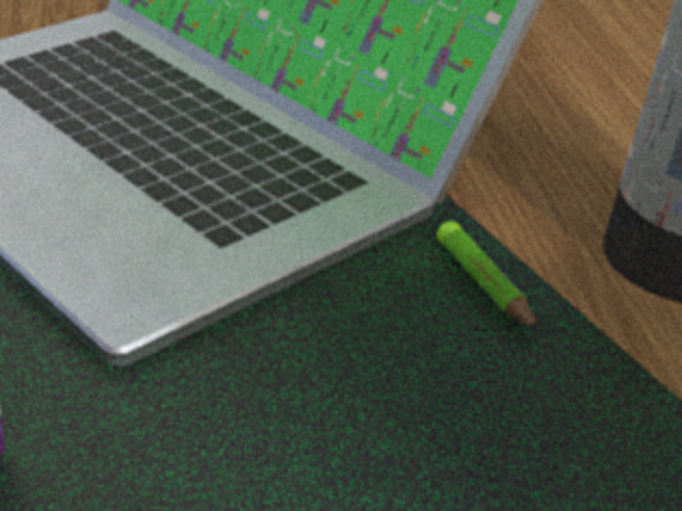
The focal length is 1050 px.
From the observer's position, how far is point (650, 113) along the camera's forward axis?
553mm

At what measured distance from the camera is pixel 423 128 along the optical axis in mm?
623

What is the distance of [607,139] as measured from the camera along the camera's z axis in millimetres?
720

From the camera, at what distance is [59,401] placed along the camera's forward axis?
469 millimetres

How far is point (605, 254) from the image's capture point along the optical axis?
60.7 centimetres

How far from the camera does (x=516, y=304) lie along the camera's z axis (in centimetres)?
54.3

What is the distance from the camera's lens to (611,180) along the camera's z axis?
2.219 feet
